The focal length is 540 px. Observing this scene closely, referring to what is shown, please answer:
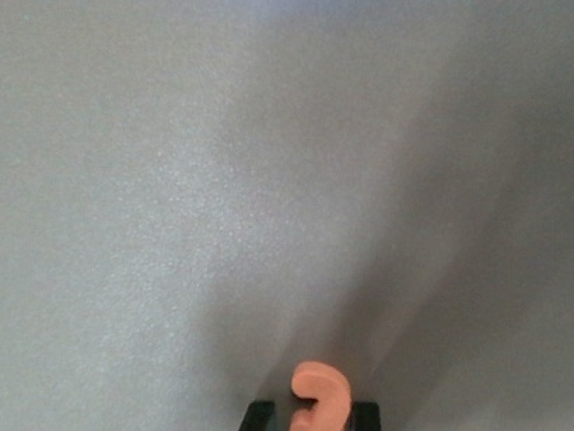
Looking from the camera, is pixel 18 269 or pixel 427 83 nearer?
pixel 427 83

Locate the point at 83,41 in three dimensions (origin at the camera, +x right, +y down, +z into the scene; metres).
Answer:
(-0.053, -0.046, 0.152)

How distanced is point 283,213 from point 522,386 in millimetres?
83

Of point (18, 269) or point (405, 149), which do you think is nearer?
point (405, 149)

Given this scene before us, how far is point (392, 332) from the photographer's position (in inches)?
5.82

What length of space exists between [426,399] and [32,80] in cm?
13.9

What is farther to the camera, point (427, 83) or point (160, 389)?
point (160, 389)

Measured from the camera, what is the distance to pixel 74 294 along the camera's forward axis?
0.528 ft

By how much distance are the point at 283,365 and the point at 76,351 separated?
6.1 cm

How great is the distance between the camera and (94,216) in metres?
0.157

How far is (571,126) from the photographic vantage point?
135 mm

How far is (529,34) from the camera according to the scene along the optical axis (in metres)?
0.134

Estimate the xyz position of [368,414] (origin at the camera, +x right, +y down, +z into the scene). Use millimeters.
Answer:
(22, 55, 145)

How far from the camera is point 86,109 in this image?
154mm

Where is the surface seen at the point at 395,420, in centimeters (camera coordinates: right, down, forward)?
(3.1, 5.9, 15.1)

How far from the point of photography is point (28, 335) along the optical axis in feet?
0.540

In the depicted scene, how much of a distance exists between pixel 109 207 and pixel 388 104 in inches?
3.20

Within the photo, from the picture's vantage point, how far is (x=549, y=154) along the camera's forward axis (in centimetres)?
13.6

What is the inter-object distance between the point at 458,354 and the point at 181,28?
11.6 centimetres

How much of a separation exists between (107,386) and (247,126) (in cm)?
8.6

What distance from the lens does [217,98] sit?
14.8cm
